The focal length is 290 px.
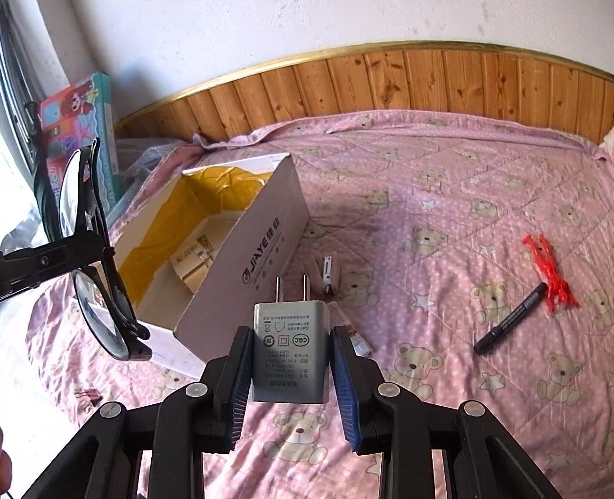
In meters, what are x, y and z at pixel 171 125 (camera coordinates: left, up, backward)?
(0.460, 0.435, -0.864)

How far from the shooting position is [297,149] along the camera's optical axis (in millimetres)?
683

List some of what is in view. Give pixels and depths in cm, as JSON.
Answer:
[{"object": "bed", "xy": [457, 210], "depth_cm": 41.1}, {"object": "black marker", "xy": [510, 318], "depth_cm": 25.6}, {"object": "grey plug adapter", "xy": [290, 352], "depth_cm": 10.8}, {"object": "small pink clip", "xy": [88, 396], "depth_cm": 29.7}, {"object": "small white stapler", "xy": [326, 274], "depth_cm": 36.5}]

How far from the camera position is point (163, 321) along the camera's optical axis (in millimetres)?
392

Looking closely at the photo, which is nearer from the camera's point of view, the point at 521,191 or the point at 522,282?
the point at 522,282

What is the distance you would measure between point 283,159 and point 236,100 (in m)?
0.49

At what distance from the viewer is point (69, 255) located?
0.386 ft

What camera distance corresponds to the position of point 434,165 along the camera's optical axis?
0.52 m

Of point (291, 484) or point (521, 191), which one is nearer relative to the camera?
point (291, 484)

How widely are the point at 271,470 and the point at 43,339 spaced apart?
57.9 centimetres

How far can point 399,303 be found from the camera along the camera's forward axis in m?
0.33

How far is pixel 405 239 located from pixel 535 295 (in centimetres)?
19.7

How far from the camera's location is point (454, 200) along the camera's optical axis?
416 millimetres

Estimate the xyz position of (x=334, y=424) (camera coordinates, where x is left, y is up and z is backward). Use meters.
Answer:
(-0.029, -0.167, -0.241)

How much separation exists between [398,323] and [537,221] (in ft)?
0.96

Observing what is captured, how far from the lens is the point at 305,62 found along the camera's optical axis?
615mm

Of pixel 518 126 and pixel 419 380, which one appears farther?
pixel 518 126

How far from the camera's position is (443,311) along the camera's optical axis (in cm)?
30.1
